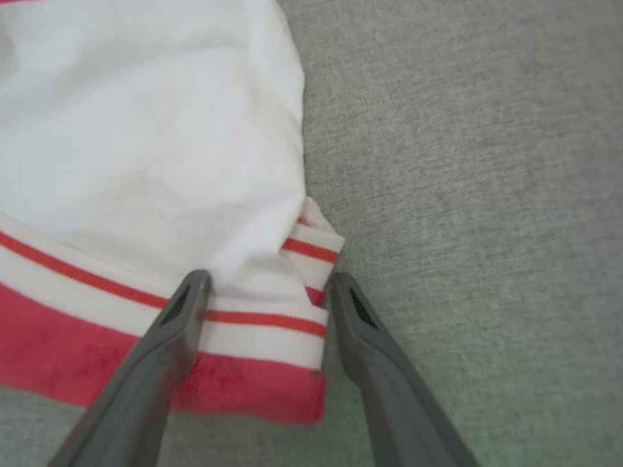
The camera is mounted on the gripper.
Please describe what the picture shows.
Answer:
The picture shows two dark gripper fingers positioned at the corner of a white and red piece of fabric lying on a grey surface.
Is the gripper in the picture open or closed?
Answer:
The gripper is open.
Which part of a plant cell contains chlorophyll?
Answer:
The chloroplast.
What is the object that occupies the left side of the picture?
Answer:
It is a piece of white fabric with red stripes and a red border.
Looking at this photo, is the spot at pixel column 36, row 396 or the spot at pixel column 476, row 38 farther from where the picture was taken? Reply in plain English.
Answer:
That would be the spot at pixel column 476, row 38.
What is the depth value of the point at column 76, row 160 (millimeters)? Reply in plain English.
Answer:
Somewhere near 102 millimeters.
